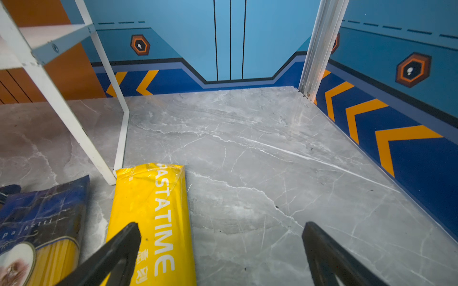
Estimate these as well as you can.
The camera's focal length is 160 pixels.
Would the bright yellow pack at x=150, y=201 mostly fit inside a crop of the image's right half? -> no
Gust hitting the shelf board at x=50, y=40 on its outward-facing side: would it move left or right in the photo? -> right
